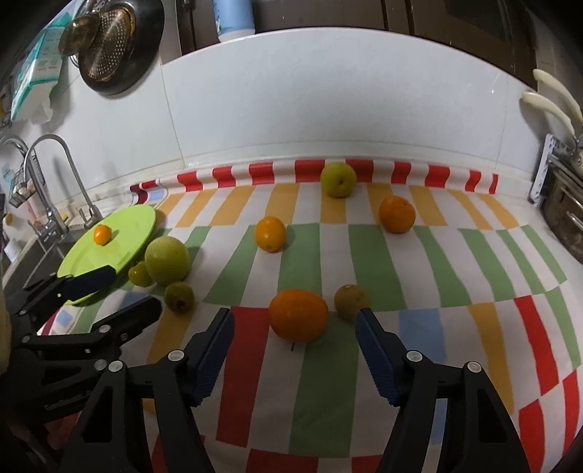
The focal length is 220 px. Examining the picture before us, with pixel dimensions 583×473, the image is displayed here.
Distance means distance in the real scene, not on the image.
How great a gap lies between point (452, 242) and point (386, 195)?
0.12 meters

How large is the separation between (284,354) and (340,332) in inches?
1.74

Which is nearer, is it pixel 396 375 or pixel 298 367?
pixel 396 375

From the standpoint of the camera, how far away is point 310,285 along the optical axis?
0.19 metres

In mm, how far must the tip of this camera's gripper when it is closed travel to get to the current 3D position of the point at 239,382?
67

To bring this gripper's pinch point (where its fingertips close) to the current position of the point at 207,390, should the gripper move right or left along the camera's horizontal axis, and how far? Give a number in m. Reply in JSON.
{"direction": "left", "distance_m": 0.034}

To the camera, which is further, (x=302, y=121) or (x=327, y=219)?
(x=302, y=121)

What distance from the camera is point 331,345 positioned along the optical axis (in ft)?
0.49

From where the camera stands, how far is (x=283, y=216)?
0.28 metres

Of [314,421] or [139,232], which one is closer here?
[314,421]

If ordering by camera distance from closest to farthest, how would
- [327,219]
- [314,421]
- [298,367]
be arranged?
[314,421]
[298,367]
[327,219]

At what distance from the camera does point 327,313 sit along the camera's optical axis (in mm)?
143

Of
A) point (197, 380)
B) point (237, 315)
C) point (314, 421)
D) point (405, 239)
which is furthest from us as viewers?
point (405, 239)

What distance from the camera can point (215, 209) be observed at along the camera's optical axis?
308mm

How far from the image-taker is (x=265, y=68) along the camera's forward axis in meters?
0.24

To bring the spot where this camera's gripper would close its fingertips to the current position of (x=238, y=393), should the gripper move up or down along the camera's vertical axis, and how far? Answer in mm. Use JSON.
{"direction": "down", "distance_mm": 60}

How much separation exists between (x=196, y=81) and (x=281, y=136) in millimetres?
172

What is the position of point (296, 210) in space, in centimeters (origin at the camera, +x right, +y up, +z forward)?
(0.3, 5.2, 28.3)

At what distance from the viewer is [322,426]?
10.6 centimetres

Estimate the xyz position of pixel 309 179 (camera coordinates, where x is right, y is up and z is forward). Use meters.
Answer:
(0.023, 0.110, 0.335)

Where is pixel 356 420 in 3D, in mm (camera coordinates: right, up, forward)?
(39, -105, 107)

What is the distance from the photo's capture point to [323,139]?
312 mm

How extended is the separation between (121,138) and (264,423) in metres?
0.52

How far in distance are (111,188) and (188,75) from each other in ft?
1.09

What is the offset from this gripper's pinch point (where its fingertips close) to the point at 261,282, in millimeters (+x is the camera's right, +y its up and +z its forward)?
(-31, 8, 71)

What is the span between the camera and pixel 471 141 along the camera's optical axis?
26.0 centimetres

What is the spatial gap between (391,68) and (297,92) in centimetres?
14.5
